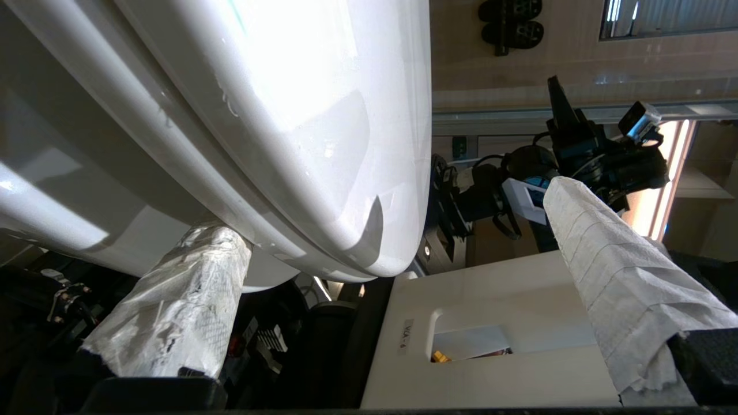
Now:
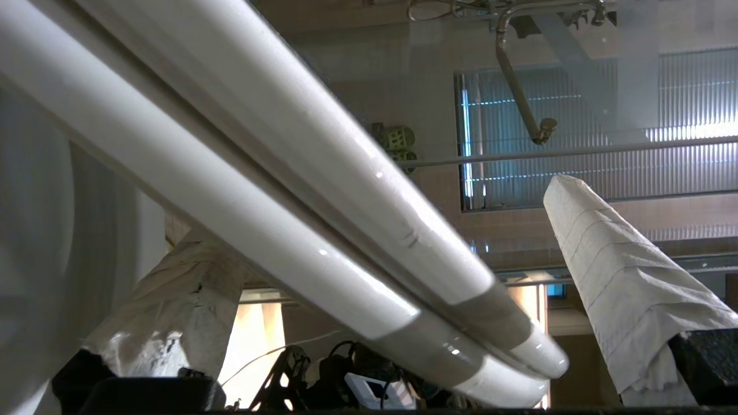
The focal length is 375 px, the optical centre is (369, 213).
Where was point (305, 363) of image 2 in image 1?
[452, 171]
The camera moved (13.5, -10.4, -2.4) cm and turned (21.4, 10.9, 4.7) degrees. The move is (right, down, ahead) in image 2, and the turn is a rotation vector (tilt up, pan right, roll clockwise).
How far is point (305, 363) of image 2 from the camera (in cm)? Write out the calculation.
Same point in image 1: (452, 171)
Lens distortion: small
With the camera's turn undone = (452, 171) rotated by (-21.4, -10.9, -4.7) degrees = (382, 309)
Disparity in x = 382 - 305 = 77 px
Pixels from centre = 382 - 369 = 13 px
Depth = (focal length * move right - pixels from centre * move ahead) / disparity = (375 * 13.5 - 13 * (-2.4)) / 77 = (5062.5 - (-31.2)) / 77 = 5093.7 / 77 = 66.2 cm
